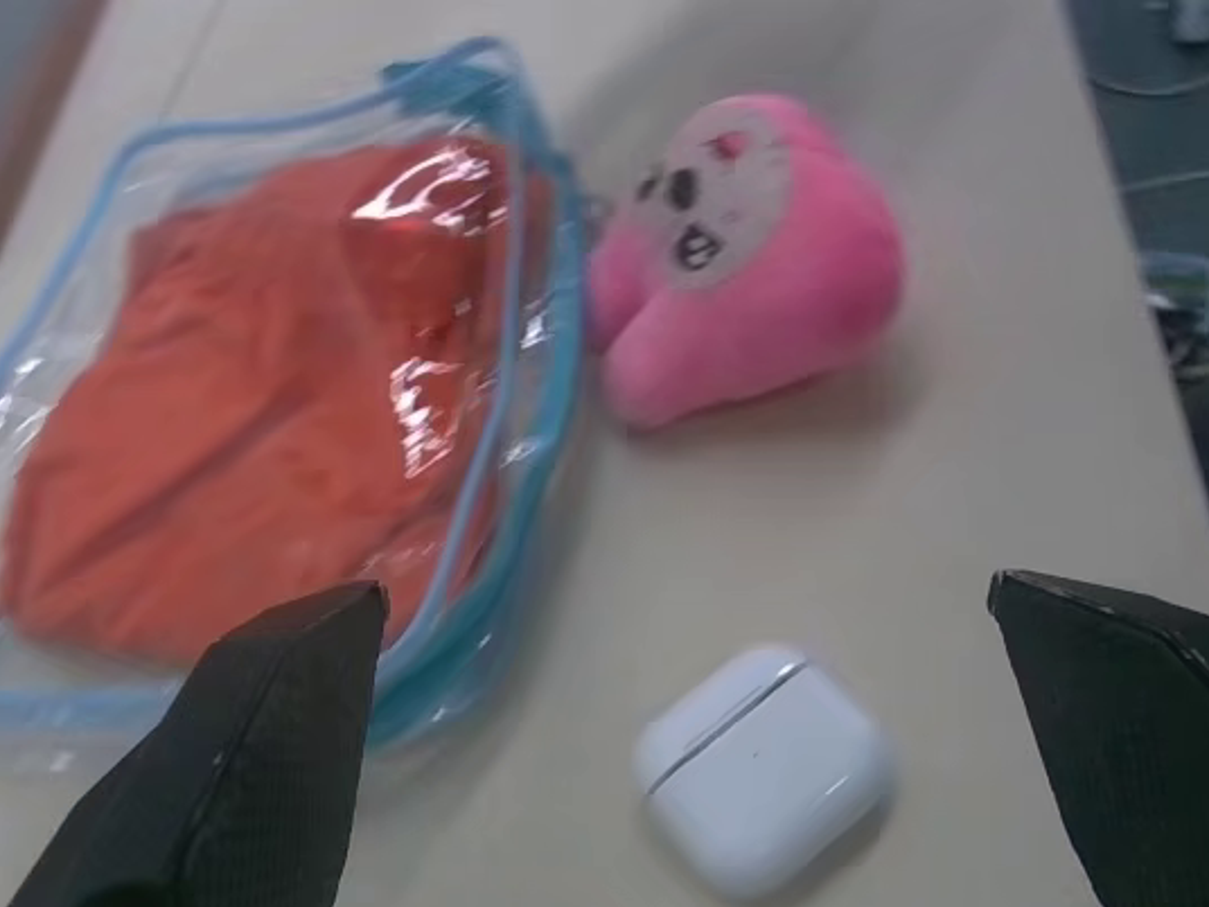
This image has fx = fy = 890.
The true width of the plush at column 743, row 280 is 9.1 cm.
